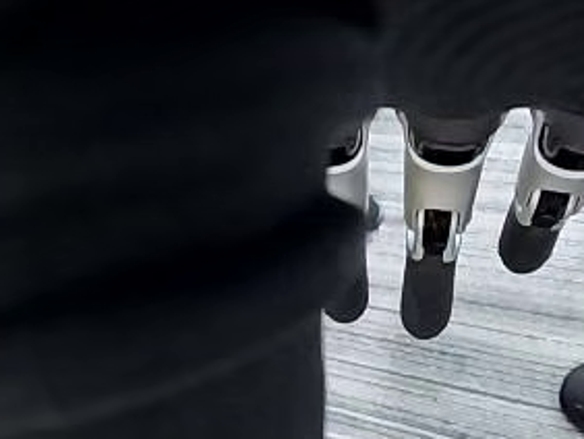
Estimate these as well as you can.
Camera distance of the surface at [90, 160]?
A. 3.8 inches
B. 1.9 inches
B. 1.9 inches
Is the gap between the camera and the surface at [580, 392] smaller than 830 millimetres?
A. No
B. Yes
B. Yes
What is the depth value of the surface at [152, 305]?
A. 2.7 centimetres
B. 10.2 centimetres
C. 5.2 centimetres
C. 5.2 centimetres
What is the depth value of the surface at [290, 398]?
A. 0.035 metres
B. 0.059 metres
B. 0.059 metres
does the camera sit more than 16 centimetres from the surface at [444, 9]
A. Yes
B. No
B. No
